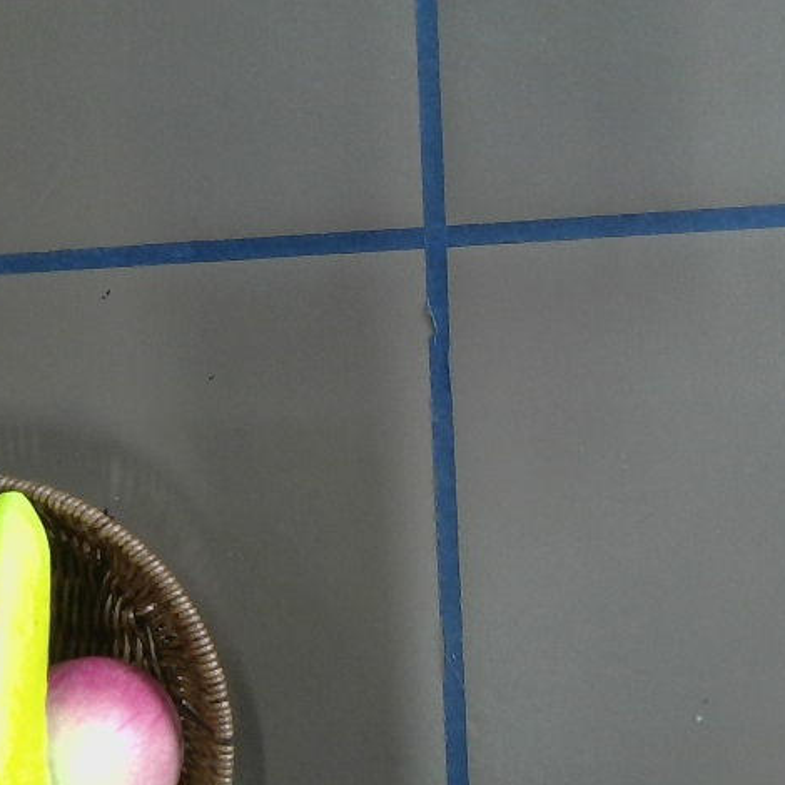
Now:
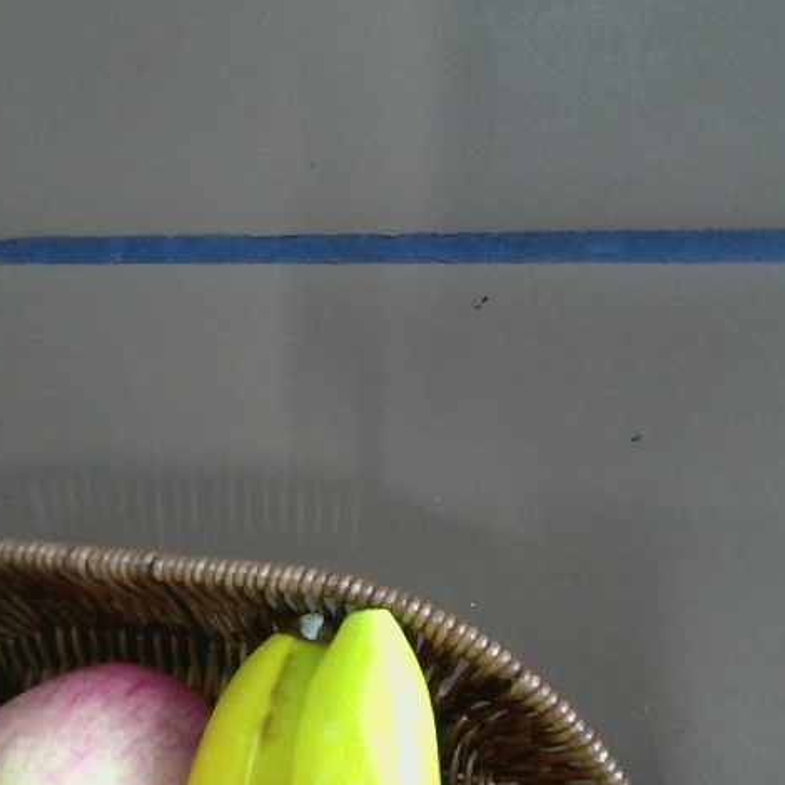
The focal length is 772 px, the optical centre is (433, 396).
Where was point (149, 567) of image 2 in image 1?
out of view
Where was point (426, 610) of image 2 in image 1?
[48, 491]
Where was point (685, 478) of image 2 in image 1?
[243, 401]
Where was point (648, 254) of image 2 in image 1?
[209, 256]
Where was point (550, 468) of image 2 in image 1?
[159, 401]
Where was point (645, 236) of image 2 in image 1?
[206, 244]
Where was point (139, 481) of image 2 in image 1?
out of view
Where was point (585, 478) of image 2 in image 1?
[182, 406]
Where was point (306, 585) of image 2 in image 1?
out of view
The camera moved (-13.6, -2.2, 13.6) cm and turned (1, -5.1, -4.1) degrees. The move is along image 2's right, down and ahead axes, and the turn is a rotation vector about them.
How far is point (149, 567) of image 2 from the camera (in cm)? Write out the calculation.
Match in image 1: out of view, so can't triangulate
Depth by eye ≈ 21.9 cm
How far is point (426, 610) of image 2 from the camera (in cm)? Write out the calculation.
Match in image 1: (48, 491)
Lens distortion: small
Without the rotation = (48, 491) rotated by (-1, 5.1, 4.1) degrees = (124, 476)
Parallax in x = 124 − 426 = -302 px
Pixels from centre = 124 − 433 = -309 px
Depth = (focal length × move right − pixels from centre × move ahead) / parallax = (772 × (-13.6) − (-309) × 13.6) / (-302) = (-10499.2 − (-4202.4)) / (-302) = -6296.8 / (-302) = 20.9 cm
